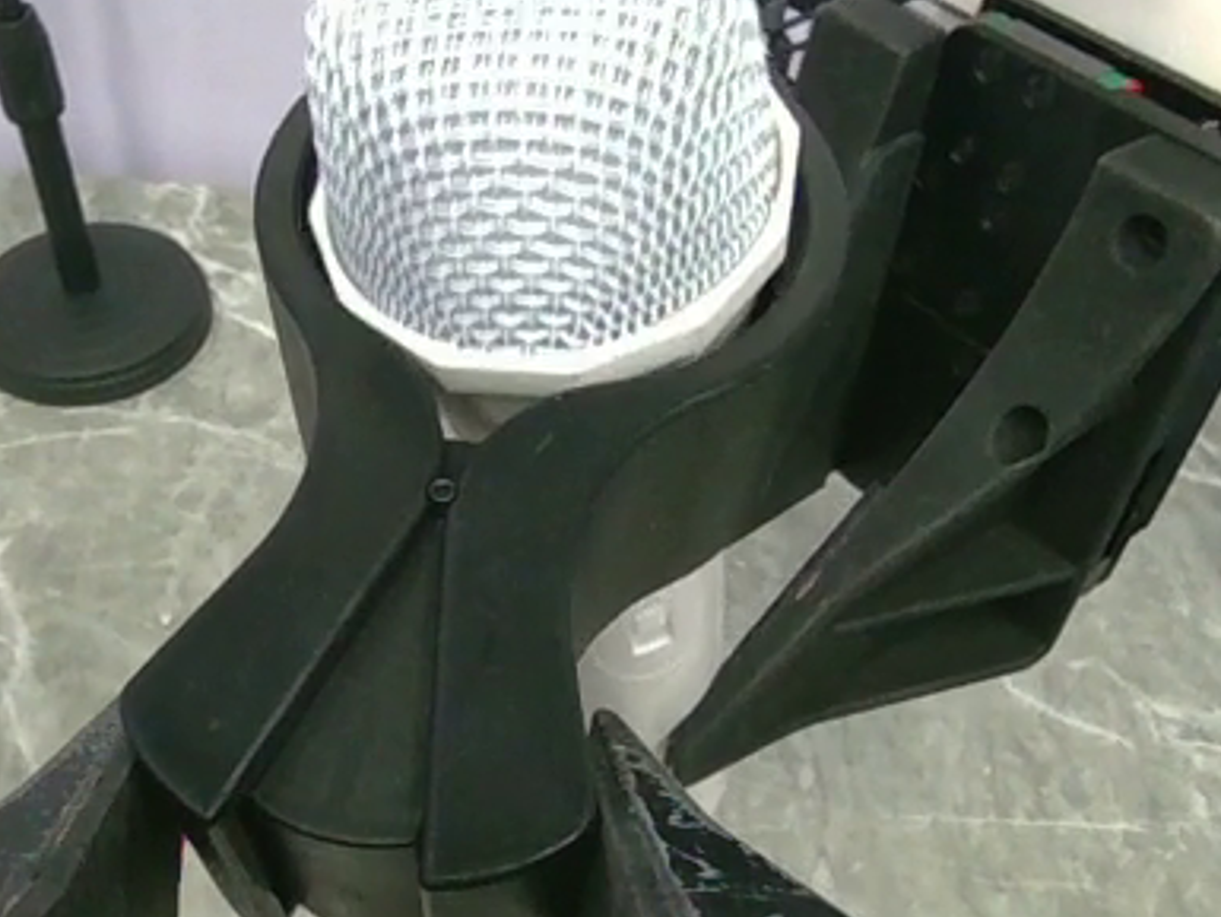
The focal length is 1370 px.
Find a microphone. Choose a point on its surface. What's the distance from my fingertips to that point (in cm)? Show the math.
Where the fingertips would meet: pixel (393, 732), depth ≈ 14.9 cm
Microphone: pixel (550, 115), depth ≈ 12.4 cm
Ahead = object depth - fingertip depth = 12.4 - 14.9 = -2.5 cm
Right of the fingertips ≈ 1.5 cm
Down from the fingertips ≈ -5.9 cm
Total distance = sqrt(ahead^2 + right^2 + down^2) = sqrt((-2.5)^2 + 1.5^2 + (-5.9)^2) = 6.6 cm
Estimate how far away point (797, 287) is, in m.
0.14
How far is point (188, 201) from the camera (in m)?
0.68
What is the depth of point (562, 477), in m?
0.13
